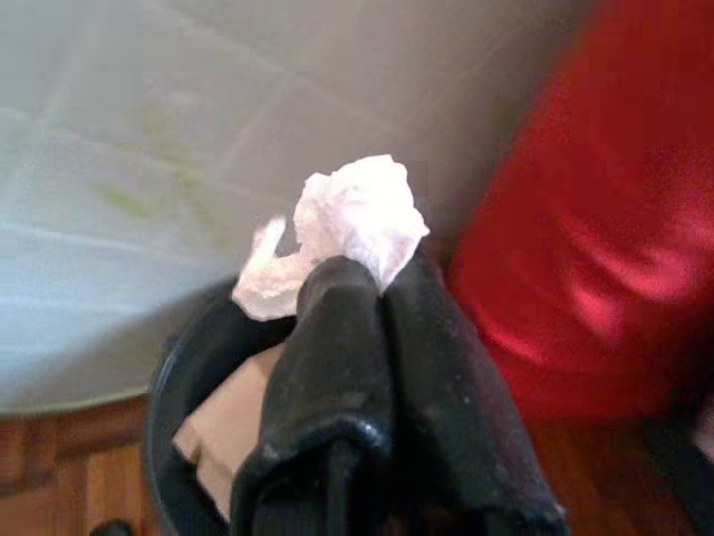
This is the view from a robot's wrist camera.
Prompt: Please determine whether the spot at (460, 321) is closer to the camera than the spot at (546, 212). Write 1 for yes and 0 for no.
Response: 1

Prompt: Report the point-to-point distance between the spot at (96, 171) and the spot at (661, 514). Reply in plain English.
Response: The real-world distance between the spot at (96, 171) and the spot at (661, 514) is approximately 1.022 m.

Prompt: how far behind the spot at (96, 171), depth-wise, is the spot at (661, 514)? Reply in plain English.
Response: Taking the spot at (96, 171) as the reference, the spot at (661, 514) is farther away by 0.529 m.

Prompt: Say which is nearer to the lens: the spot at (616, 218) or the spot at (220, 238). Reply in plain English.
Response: Weighing the spot at (616, 218) against the spot at (220, 238) for camera distance, the nearer is the spot at (616, 218).

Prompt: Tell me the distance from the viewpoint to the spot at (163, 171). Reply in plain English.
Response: The spot at (163, 171) has a depth from the camera of 0.301 m.

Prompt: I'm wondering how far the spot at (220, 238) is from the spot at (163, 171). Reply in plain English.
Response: The 3D distance between the spot at (163, 171) and the spot at (220, 238) comes to 0.099 m.

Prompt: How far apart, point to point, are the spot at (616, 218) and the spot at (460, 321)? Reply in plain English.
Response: Taking depth into account, the spot at (616, 218) and the spot at (460, 321) are 0.223 m apart.

